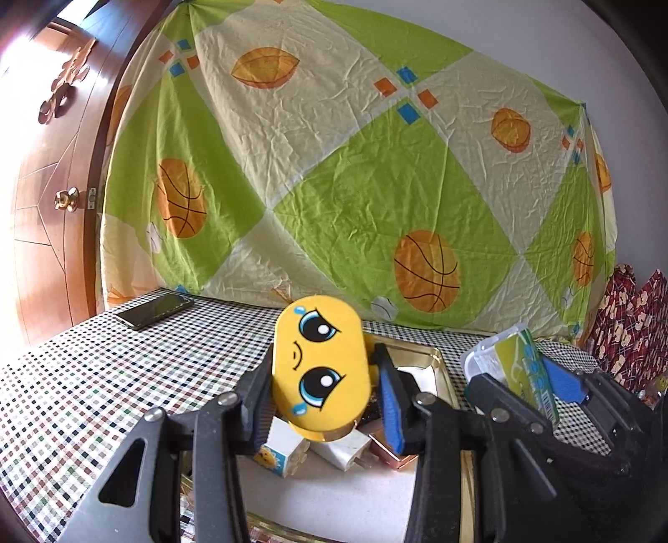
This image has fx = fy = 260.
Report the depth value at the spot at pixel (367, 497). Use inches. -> 5.7 in.
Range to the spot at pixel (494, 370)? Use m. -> 0.109 m.
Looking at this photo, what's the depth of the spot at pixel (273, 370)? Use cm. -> 9.7 cm.
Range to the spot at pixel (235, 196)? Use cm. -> 45.2 cm.
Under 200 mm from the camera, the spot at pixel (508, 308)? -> No.
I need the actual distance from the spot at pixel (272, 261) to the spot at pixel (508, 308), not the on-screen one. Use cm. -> 54.6 cm.
